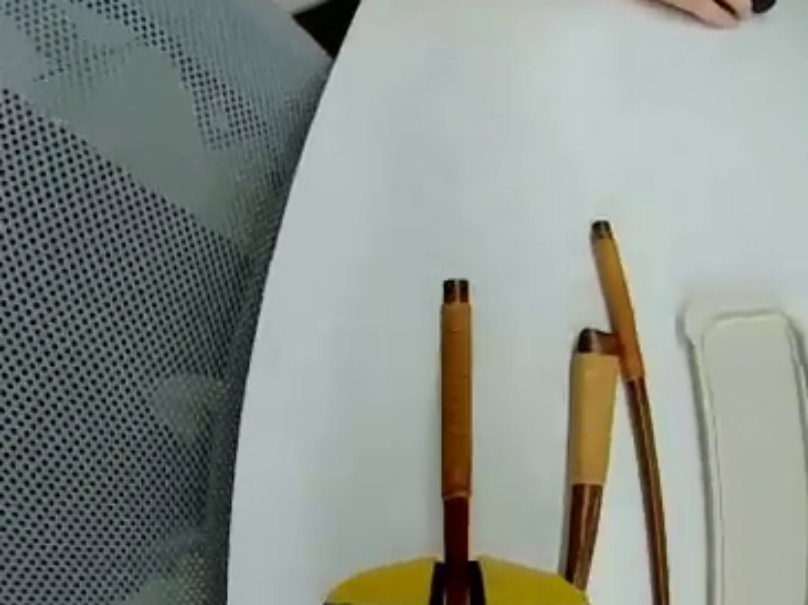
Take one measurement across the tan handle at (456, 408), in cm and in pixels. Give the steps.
Actual size ≈ 6.2 cm
Edges: (456, 281), (456, 495)
Apparent size = 495 − 281 = 214 px
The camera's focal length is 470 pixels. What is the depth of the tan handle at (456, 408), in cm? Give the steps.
Depth = focal length × actual size / apparent size = 470 × 6.2 / 214 = 13.6 cm
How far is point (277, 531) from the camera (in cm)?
16.1
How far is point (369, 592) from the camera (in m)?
0.09
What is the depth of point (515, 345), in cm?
16.8
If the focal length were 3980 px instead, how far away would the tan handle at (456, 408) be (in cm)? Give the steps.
Depth = focal length × actual size / apparent size = 3980 × 6.2 / 214 = 115.3 cm
